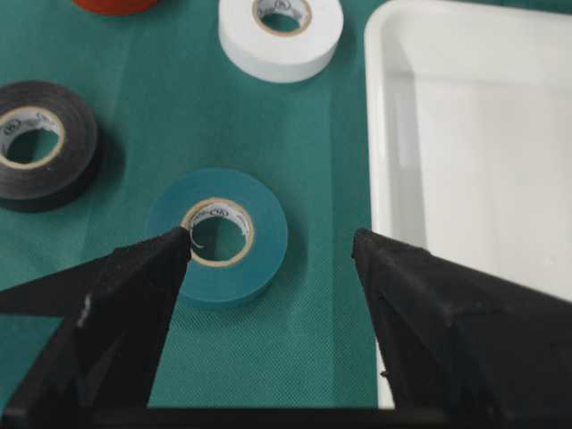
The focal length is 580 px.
Query: 20 centimetres — is the teal roll at (264, 240) closer than that to the camera?
Result: nope
Query: 20 centimetres — is the point at (294, 213) closer than that to the camera?
Result: nope
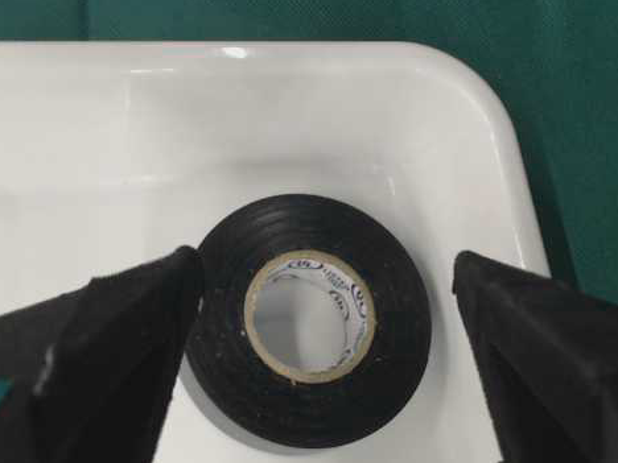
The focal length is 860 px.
Query: 17 centimetres — is the white case at (89, 135) closer than that to the camera?
Result: nope
Query: 10 centimetres — is the point at (382, 402) closer than that to the camera?
Result: nope
